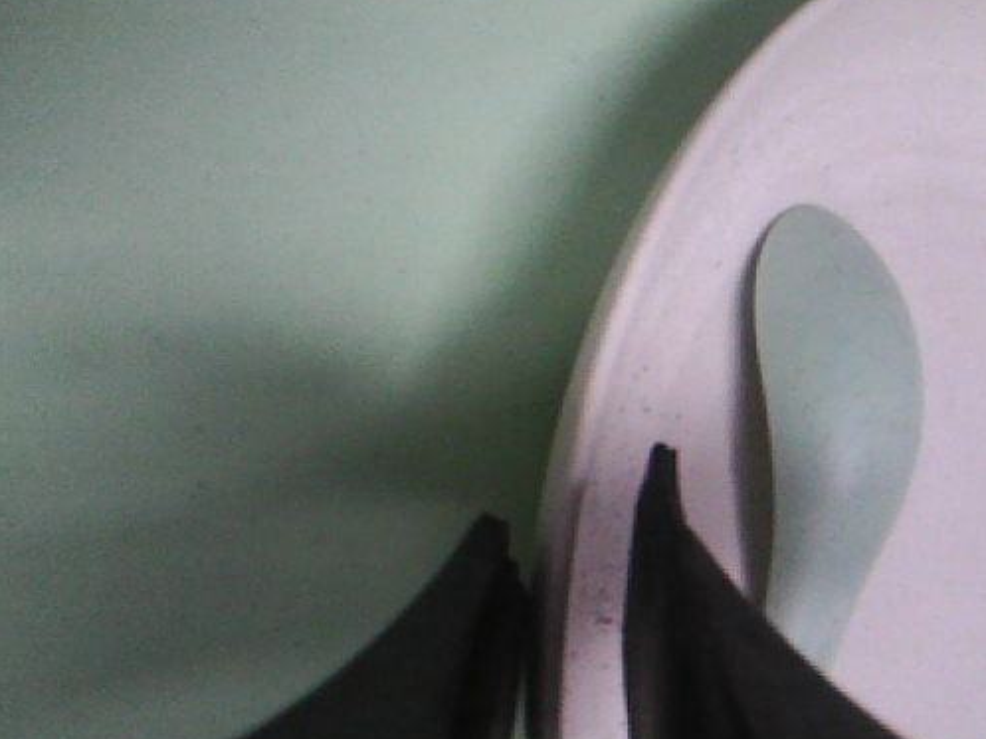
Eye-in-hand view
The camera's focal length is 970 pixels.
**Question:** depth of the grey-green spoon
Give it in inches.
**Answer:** 6.4 inches

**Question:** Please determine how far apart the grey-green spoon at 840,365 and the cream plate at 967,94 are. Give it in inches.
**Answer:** 2.5 inches

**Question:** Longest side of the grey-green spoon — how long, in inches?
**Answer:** 2.8 inches

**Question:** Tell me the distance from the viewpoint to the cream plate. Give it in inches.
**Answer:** 7.4 inches

